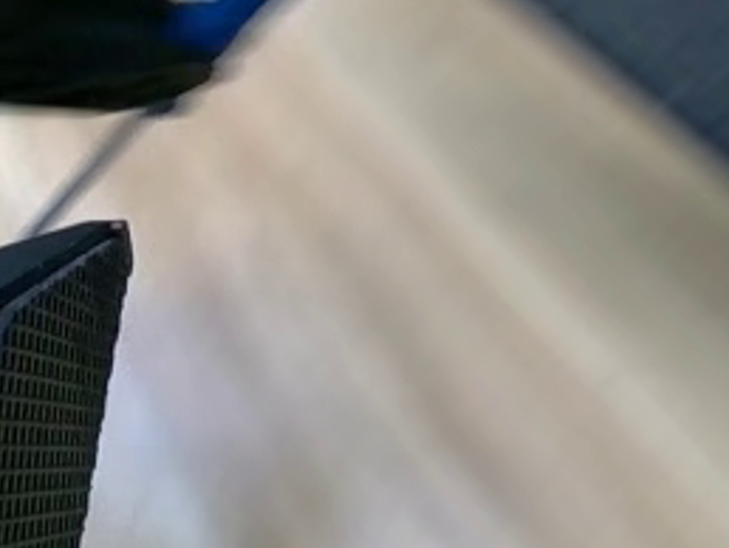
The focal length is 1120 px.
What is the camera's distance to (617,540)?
34.5cm

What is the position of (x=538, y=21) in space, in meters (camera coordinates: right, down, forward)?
(0.083, -0.121, 0.520)

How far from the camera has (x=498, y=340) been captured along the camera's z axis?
0.40m

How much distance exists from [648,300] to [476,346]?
66mm

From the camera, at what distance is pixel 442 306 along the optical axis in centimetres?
41.1

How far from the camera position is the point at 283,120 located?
1.606 feet

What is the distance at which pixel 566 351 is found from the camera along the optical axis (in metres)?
0.39

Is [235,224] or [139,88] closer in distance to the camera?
[139,88]

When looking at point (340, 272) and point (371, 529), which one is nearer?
point (371, 529)

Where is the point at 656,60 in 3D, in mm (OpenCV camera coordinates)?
(124, -91, 461)

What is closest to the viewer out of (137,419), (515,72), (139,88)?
(139,88)

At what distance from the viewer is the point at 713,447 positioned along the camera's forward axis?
36.3 cm

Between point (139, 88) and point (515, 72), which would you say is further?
point (515, 72)

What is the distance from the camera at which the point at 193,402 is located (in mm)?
393

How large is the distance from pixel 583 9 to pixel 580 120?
0.06 meters

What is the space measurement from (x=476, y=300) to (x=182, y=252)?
0.386ft

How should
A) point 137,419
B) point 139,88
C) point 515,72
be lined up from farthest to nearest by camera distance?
point 515,72
point 137,419
point 139,88

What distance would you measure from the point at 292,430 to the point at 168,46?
0.14 meters

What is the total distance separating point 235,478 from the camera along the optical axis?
371 mm

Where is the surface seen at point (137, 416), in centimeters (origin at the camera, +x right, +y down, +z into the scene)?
(-7.8, 4.8, 39.1)

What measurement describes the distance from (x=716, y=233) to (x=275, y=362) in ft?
0.57

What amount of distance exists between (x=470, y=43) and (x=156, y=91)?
223mm

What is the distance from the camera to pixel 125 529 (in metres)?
0.36
